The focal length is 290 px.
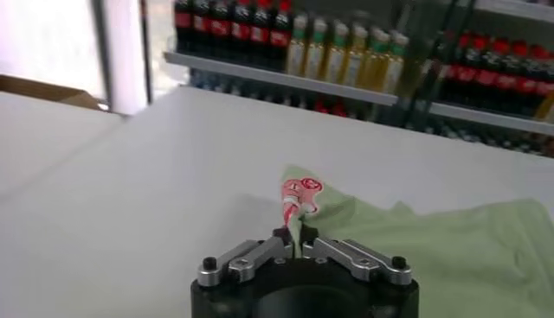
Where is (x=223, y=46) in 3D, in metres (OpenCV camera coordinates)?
(-0.197, -0.434, 1.051)

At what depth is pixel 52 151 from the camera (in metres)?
0.333

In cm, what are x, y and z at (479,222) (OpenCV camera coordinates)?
(24.3, 7.0, 33.9)

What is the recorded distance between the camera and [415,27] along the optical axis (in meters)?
1.001

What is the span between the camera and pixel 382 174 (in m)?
0.415

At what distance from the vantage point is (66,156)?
12.92 inches

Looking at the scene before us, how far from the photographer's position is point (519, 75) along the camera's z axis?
1.004m

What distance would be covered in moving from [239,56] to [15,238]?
95.6cm

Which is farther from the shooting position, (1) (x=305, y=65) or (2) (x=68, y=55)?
(2) (x=68, y=55)

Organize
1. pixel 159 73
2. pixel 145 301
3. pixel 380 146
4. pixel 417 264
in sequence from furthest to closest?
pixel 159 73, pixel 380 146, pixel 417 264, pixel 145 301

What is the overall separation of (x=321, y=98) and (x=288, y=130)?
0.789 meters

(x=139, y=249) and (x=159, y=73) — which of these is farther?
(x=159, y=73)

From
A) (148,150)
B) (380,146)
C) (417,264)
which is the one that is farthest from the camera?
(380,146)

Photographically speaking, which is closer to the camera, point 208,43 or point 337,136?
point 337,136

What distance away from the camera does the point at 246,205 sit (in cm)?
31.2

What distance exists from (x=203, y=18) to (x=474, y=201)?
0.987 metres

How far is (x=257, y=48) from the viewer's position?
1.043 meters

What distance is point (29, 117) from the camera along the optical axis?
0.385m

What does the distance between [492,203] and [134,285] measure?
1.445ft

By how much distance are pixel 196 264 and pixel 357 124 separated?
0.420 metres

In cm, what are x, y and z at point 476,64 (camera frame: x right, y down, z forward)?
(70.4, -35.1, 99.8)

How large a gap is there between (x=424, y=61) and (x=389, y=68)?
132 millimetres

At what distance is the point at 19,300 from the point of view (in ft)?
0.631
